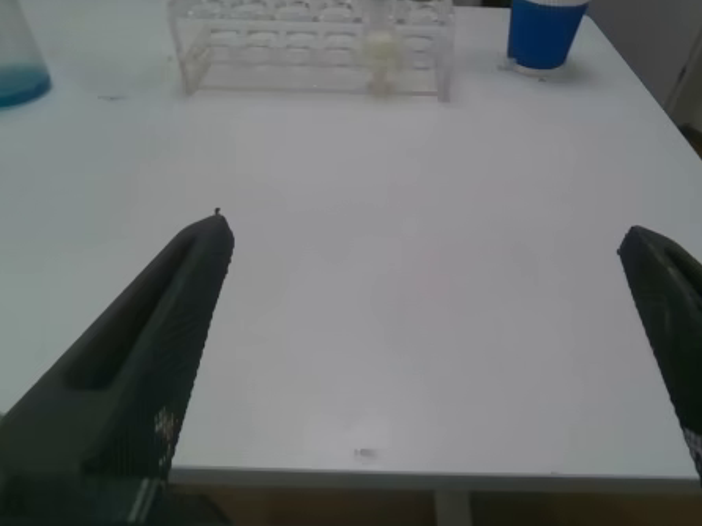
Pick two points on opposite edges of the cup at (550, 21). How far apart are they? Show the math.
Actual size ≈ 6.1 cm
Endpoints: (510, 18), (577, 24)
Size in the image = √((577 - 510)² + (24 - 18)²) = 67 px
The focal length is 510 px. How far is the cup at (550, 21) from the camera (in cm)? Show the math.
Distance = focal length · actual size / size in the image = 510 · 6.1 / 67 = 46.4 cm
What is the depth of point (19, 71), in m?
0.425
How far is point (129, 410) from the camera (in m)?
0.075
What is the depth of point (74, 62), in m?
0.498
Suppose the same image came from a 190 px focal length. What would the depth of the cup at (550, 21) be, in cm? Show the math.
Distance = focal length · actual size / size in the image = 190 · 6.1 / 67 = 17.3 cm
